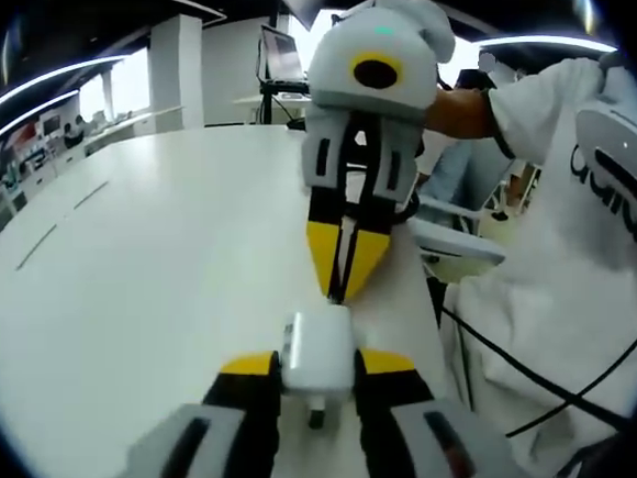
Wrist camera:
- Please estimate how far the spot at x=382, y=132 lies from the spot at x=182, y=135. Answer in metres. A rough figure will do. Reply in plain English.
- From the spot at x=382, y=132 to the spot at x=182, y=135 it is 0.74m.
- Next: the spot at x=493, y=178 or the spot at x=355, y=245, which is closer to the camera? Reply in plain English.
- Checking the spot at x=493, y=178 against the spot at x=355, y=245, the one with less depth is the spot at x=355, y=245.
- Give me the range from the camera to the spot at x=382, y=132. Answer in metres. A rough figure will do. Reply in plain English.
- From the lens, the spot at x=382, y=132 is about 0.14m away.
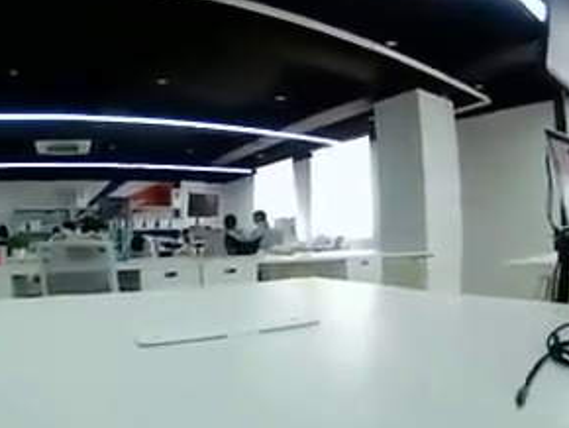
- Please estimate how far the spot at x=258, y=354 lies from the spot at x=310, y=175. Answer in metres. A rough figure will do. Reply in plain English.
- From the spot at x=258, y=354 to the spot at x=310, y=175 it is 6.04m.
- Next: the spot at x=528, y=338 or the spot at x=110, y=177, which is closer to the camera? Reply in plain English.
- Checking the spot at x=528, y=338 against the spot at x=110, y=177, the one with less depth is the spot at x=528, y=338.
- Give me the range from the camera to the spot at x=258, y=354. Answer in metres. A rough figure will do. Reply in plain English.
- From the lens, the spot at x=258, y=354 is about 0.48m away.
